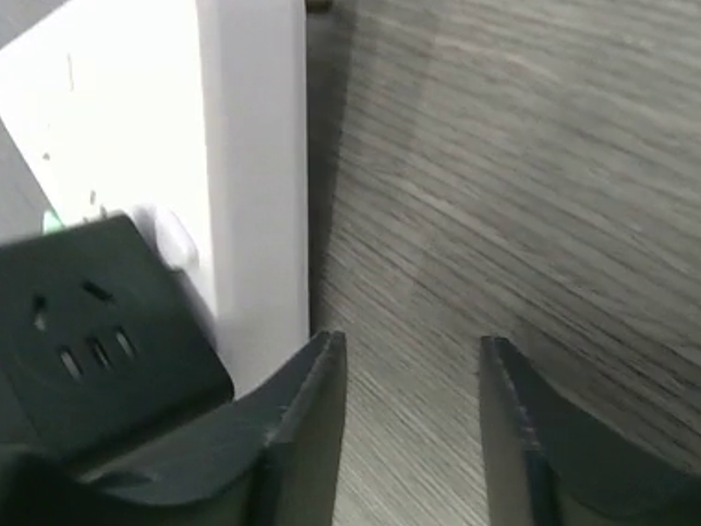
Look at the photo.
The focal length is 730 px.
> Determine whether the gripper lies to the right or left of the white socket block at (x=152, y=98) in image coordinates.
right
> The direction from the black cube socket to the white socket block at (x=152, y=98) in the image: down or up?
up
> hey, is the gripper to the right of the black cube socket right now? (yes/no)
Yes.
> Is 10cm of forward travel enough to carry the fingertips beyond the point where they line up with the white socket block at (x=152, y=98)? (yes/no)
Yes.
